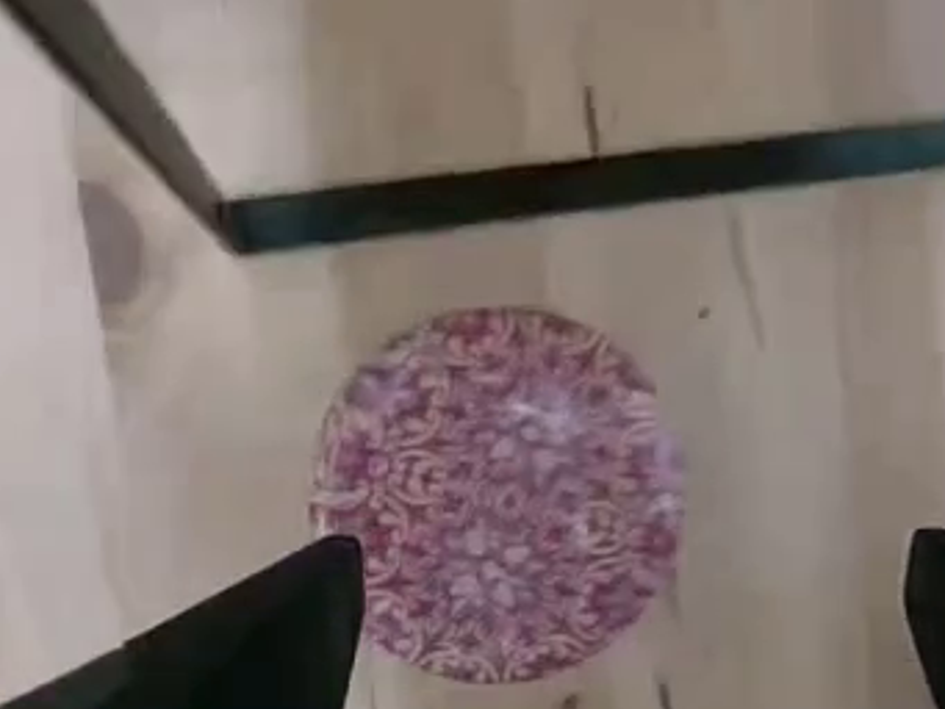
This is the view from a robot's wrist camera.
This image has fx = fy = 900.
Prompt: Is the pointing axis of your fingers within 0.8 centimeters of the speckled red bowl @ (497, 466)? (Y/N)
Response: N

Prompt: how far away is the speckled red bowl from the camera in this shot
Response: Looks like 14.0 centimeters.

